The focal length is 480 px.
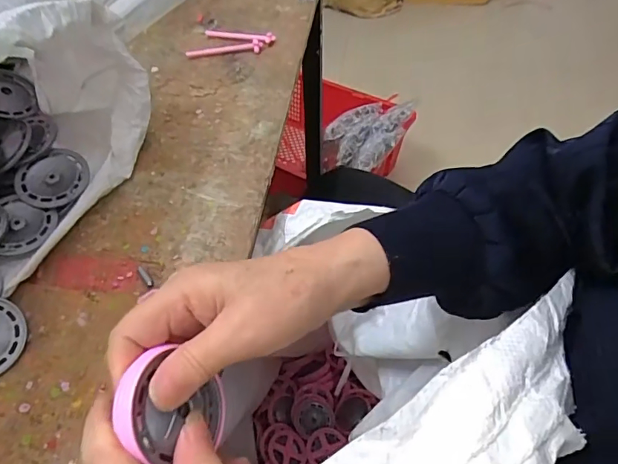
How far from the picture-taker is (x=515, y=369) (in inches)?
10.14

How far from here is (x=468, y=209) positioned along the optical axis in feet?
1.00

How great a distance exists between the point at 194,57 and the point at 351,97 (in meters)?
0.90

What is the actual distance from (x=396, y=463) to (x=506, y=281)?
13.6cm

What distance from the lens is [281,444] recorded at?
0.75 meters

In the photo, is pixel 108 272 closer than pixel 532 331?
No

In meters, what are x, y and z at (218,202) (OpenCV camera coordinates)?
(-0.077, -0.025, 0.404)

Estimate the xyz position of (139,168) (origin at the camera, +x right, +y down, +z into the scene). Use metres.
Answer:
(-0.156, -0.058, 0.433)

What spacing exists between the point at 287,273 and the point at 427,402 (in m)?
0.10

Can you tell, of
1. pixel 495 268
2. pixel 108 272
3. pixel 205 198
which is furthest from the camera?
pixel 205 198

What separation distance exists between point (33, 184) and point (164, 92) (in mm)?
179

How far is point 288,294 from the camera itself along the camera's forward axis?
24.4 centimetres

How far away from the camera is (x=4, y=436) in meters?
0.29

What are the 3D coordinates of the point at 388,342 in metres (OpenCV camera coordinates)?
(0.076, 0.105, 0.463)

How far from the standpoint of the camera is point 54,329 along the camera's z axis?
0.33 m

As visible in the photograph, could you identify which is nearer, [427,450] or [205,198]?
[427,450]

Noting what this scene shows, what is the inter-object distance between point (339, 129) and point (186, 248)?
860 mm

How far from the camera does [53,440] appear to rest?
0.29 m

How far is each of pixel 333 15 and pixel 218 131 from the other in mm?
1855

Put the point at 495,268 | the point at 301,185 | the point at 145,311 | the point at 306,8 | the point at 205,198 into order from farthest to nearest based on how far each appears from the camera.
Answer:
the point at 301,185
the point at 306,8
the point at 205,198
the point at 495,268
the point at 145,311

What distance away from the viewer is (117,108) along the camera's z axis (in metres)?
0.42

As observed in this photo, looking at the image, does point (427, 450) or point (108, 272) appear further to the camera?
point (108, 272)

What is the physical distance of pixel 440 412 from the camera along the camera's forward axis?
24.6 cm
